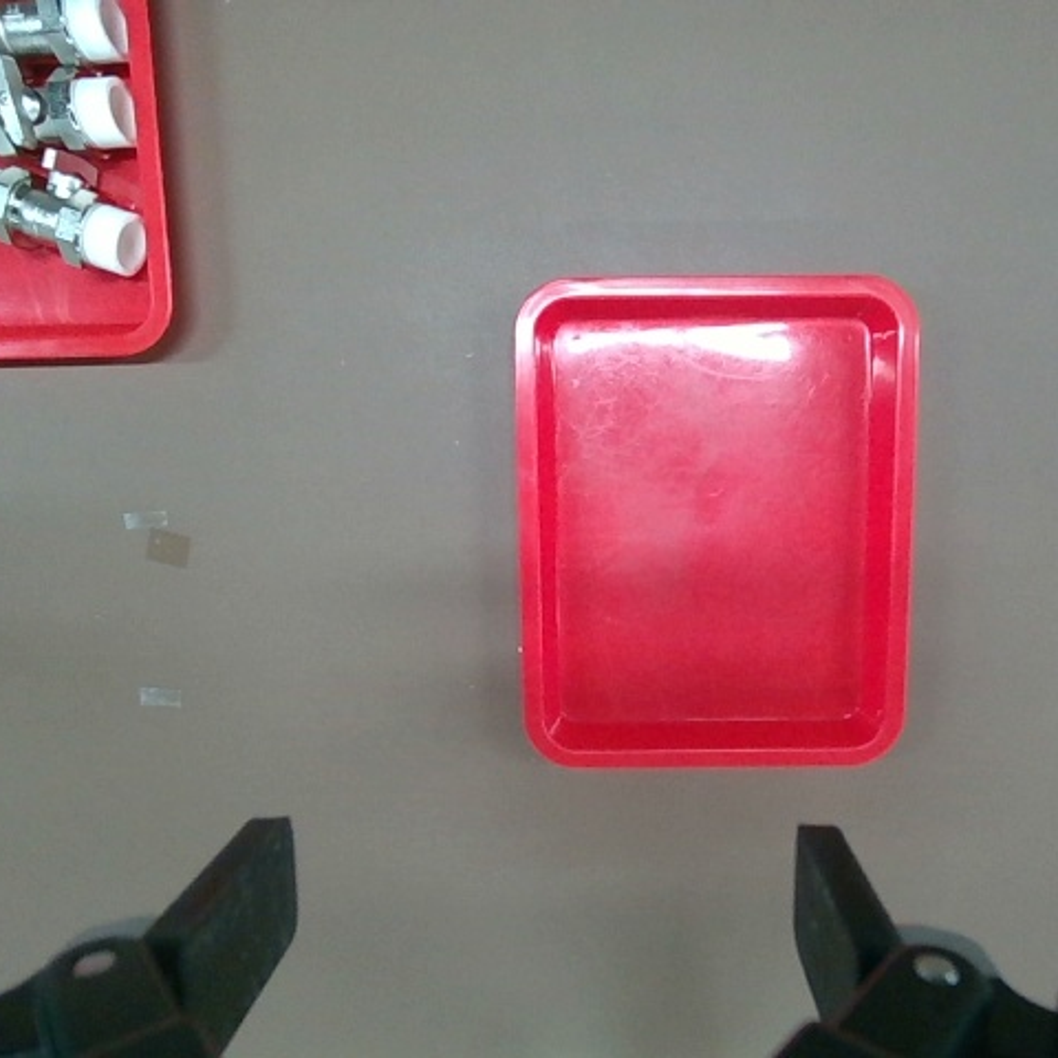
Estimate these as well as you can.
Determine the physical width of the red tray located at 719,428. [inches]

10.3 inches

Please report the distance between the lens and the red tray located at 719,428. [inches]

23.3 inches

